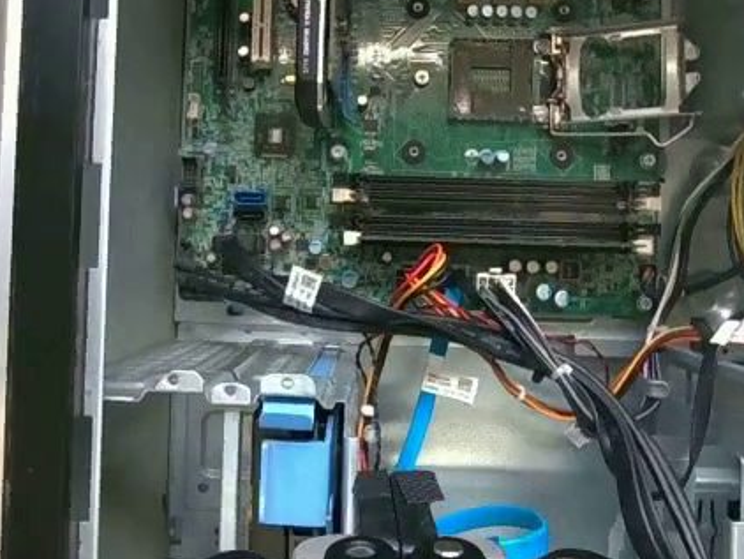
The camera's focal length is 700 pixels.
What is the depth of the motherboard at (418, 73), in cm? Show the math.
Actual size ≈ 24.4 cm
Edge pixels: (186, 62), (667, 86)
Apparent size = √((667 − 186)² + (86 − 62)²) = 482 px
Distance = focal length × actual size ÷ apparent size = 700 × 24.4 ÷ 482 = 35.4 cm
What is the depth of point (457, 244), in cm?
34.9
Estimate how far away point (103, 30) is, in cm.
21.4
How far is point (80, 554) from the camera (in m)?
0.211
